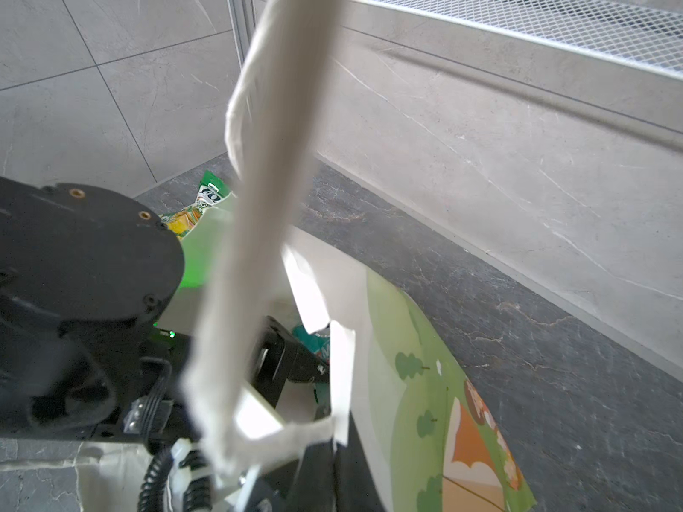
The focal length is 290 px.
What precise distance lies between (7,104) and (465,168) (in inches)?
27.33

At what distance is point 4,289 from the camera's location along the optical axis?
7.5 cm

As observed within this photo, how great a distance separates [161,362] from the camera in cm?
15.0

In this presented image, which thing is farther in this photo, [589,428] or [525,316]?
[525,316]

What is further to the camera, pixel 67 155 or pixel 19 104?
pixel 67 155

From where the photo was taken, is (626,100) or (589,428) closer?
(626,100)

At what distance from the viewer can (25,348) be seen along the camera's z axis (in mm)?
91

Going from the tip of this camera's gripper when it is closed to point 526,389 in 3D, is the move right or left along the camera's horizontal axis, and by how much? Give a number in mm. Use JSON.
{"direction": "right", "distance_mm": 226}

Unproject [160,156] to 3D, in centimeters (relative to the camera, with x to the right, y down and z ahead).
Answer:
(-39.2, -20.1, 61.3)

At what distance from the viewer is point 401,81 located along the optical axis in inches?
17.49

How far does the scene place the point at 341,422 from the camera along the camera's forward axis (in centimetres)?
8.2

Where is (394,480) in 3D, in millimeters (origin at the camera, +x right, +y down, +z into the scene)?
(18, 71, 97)

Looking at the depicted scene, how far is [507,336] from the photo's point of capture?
0.390 m

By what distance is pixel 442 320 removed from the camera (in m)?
0.400

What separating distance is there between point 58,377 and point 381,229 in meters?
0.441

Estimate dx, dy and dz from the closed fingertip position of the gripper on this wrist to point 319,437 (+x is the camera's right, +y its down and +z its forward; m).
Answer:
(-0.003, -0.005, -0.017)

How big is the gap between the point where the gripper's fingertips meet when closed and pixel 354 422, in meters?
0.015

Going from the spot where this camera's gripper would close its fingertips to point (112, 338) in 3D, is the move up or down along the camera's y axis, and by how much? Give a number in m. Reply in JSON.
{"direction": "up", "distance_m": 0.023}

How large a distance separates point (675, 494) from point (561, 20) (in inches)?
17.28

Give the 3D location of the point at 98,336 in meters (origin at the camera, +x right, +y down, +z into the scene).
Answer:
(-0.081, 0.025, 0.094)

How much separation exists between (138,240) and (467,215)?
479mm

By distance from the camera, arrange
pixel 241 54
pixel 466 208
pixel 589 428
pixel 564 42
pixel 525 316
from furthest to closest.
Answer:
1. pixel 241 54
2. pixel 466 208
3. pixel 525 316
4. pixel 589 428
5. pixel 564 42

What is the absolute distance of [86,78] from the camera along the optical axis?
0.466 metres

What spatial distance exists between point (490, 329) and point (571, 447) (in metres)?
0.136

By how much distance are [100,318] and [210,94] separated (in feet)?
2.210

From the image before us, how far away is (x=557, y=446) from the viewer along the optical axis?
1.035 feet

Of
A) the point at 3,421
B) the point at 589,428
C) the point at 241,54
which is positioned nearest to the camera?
the point at 3,421
